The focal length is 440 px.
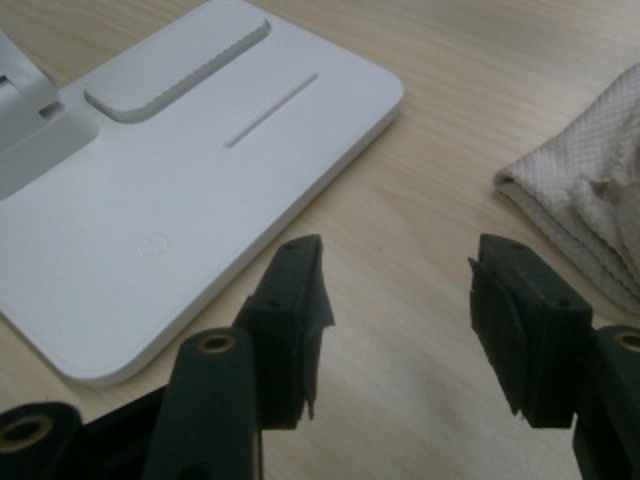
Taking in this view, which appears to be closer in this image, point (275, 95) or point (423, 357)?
point (423, 357)

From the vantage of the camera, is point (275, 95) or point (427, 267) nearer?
point (427, 267)

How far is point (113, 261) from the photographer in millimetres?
151

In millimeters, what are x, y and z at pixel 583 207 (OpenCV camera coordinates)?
(94, -12, 147)

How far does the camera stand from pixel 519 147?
0.601 ft

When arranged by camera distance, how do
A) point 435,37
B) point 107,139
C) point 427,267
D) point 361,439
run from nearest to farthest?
point 361,439 < point 427,267 < point 107,139 < point 435,37

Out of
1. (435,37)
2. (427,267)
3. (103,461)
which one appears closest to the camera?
(103,461)

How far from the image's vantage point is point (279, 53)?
0.207 metres

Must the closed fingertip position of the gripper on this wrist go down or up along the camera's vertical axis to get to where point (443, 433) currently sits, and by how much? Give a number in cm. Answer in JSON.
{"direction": "down", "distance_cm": 5.0}

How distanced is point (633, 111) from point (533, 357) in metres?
0.152

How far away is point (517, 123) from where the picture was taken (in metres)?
0.191

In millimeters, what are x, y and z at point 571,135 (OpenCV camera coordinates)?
(103, -43, 169)

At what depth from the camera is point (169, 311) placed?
0.139m

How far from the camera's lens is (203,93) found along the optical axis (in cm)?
19.4

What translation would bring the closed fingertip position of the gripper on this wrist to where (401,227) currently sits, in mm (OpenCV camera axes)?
(12, -12, 54)

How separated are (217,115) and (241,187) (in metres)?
0.042

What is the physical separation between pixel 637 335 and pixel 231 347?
0.205 feet

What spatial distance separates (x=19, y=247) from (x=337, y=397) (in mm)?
118

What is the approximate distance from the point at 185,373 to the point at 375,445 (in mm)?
80

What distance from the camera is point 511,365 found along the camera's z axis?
0.247ft

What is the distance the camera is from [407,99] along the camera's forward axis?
0.674 feet

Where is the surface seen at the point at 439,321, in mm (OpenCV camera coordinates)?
(40, 27, 143)

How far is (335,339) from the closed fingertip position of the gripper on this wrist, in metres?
0.044

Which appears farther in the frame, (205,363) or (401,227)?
(401,227)

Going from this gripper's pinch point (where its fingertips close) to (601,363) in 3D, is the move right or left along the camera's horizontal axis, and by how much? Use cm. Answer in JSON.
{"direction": "right", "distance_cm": 2.1}

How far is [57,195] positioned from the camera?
0.168 meters

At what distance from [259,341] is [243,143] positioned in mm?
120
